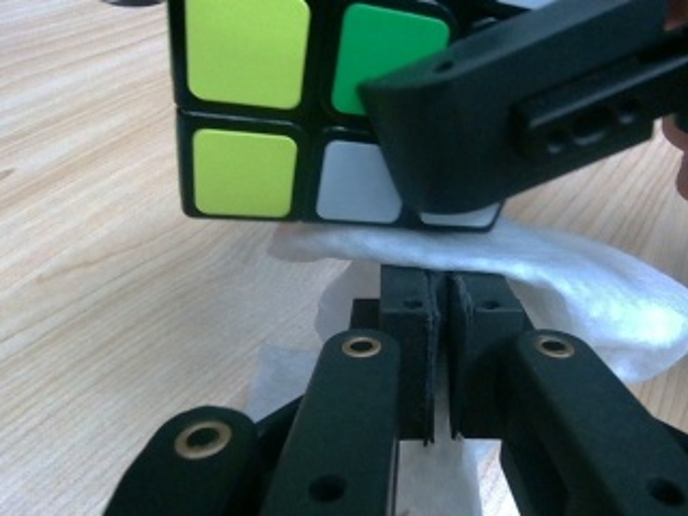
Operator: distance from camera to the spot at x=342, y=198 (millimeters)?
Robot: 112
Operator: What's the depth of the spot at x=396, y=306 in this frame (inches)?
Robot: 3.1
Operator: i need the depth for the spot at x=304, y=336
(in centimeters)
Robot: 17.1
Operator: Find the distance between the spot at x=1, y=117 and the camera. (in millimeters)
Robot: 228
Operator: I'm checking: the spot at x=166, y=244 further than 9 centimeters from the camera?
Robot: yes
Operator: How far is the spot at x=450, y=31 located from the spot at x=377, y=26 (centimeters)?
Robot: 1.4
